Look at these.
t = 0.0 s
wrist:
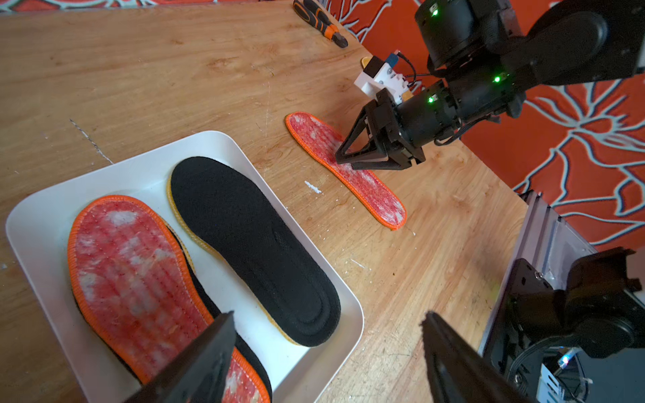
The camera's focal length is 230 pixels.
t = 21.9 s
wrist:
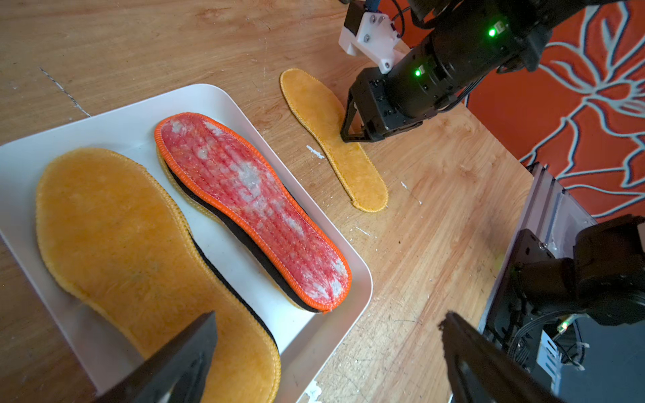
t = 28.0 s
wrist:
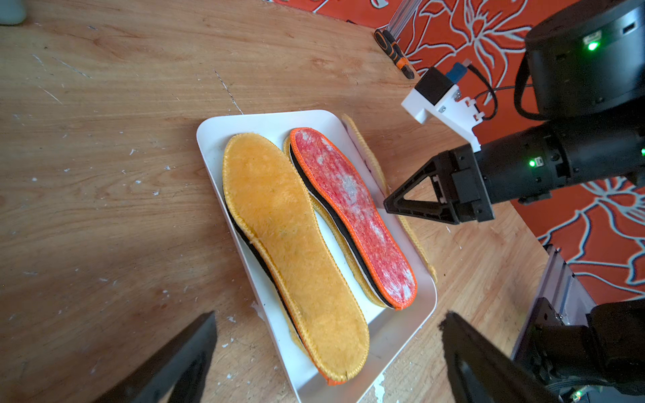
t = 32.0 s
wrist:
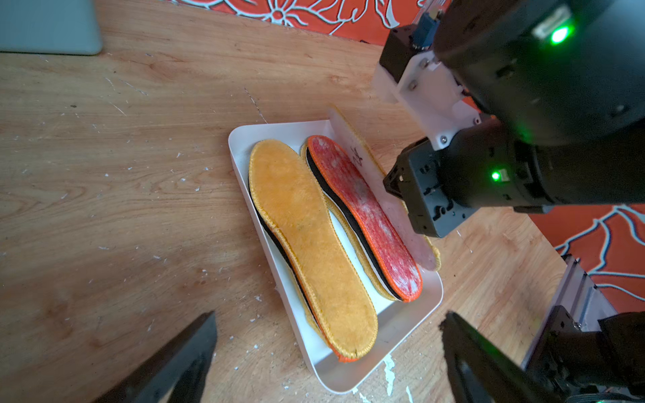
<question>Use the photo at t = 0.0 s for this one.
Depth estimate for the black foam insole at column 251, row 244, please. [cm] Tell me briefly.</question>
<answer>23.5 cm or so.</answer>
